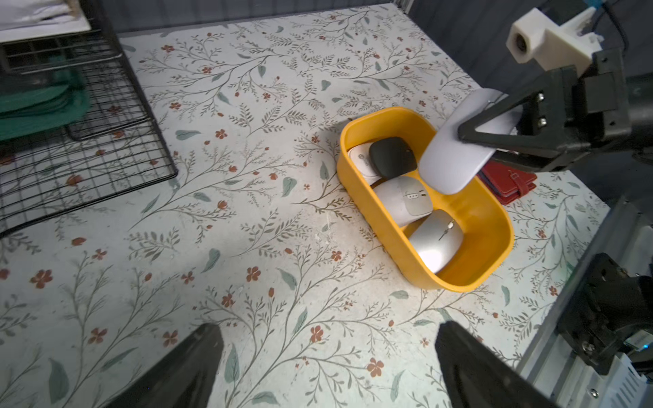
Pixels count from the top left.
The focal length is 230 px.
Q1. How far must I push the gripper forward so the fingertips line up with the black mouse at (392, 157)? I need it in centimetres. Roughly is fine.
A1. 26 centimetres

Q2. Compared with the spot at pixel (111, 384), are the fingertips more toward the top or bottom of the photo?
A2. top

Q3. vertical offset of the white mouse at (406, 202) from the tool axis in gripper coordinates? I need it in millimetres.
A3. 52 millimetres down

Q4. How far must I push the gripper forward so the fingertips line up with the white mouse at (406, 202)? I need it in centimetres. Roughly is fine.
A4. 21 centimetres

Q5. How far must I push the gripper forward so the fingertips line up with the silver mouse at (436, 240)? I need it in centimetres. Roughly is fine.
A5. 19 centimetres

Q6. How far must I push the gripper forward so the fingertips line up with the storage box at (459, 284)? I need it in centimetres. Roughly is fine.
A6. 13 centimetres

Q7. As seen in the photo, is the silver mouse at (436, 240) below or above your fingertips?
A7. above

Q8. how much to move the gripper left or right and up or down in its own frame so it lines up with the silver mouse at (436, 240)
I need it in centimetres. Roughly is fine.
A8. 15 centimetres right, 9 centimetres down

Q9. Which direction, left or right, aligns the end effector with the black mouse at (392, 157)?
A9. right

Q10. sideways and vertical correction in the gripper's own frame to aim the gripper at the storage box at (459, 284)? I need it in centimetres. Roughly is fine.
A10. 15 centimetres right, 11 centimetres down

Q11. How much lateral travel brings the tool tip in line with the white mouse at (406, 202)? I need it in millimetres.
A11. 108 millimetres right

